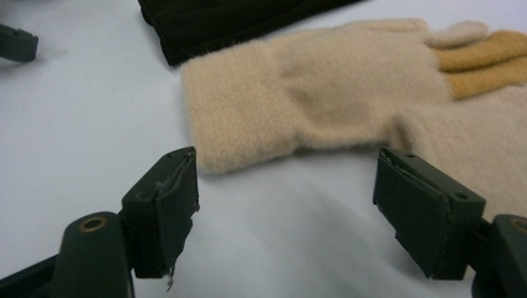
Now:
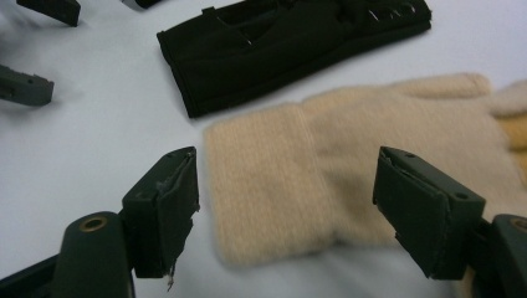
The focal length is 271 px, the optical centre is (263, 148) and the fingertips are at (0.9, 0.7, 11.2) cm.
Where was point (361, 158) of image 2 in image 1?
[317, 74]
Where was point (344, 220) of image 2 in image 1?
[305, 125]
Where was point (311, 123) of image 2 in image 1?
[275, 53]
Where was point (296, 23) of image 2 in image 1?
out of view
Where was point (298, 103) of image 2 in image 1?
[265, 40]
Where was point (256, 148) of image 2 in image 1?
[228, 75]
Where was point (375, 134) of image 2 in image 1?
[329, 55]
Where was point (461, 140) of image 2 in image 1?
[400, 60]
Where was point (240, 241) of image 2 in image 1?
[215, 146]
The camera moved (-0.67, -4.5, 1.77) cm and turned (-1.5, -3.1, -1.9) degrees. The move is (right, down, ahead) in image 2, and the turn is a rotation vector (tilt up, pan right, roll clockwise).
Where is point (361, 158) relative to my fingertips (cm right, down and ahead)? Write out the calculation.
Same point in image 1: (317, 74)
Lens distortion: small
With the camera's turn undone = (317, 74) rotated by (1.5, 3.1, 1.9) degrees = (336, 67)
Parallax in y = 67 - 158 = -91 px
Pixels from centre = 67 - 148 = -81 px
Depth = (focal length · move down - pixels from centre · move ahead) / parallax = (271 · (-4.5) - (-81) · 1.77) / (-91) = (-1219.5 - (-143.37)) / (-91) = -1076.13 / (-91) = 11.8 cm
Right of the camera = (x - centre x) · depth / focal length = (361 - 263) · 11.8 / 271 = 4.3 cm
Down from the camera = (y - centre y) · depth / focal length = (158 - 148) · 11.8 / 271 = 0.4 cm
Offset = (right, down, depth) - fingertips = (4.3, 0.4, 11.8) - (0.9, 0.7, 11.2) = (3.4, -0.3, 0.6) cm
Would closing now pinch that exact spot? maybe
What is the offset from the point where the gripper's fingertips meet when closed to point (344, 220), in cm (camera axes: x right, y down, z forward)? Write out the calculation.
Same point in image 1: (305, 125)
Lens distortion: small
With the camera's turn undone = (305, 125) rotated by (1.5, 3.1, 1.9) degrees = (321, 119)
Parallax in y = 119 - 220 = -101 px
Pixels from centre = 119 - 148 = -29 px
Depth = (focal length · move down - pixels from centre · move ahead) / parallax = (271 · (-4.5) - (-29) · 1.77) / (-101) = (-1219.5 - (-51.33)) / (-101) = -1168.17 / (-101) = 11.6 cm
Right of the camera = (x - centre x) · depth / focal length = (344 - 263) · 11.6 / 271 = 3.5 cm
Down from the camera = (y - centre y) · depth / focal length = (220 - 148) · 11.6 / 271 = 3.1 cm
Offset = (right, down, depth) - fingertips = (3.5, 3.1, 11.6) - (0.9, 0.7, 11.2) = (2.6, 2.4, 0.4) cm
Would closing now pinch that exact spot? no
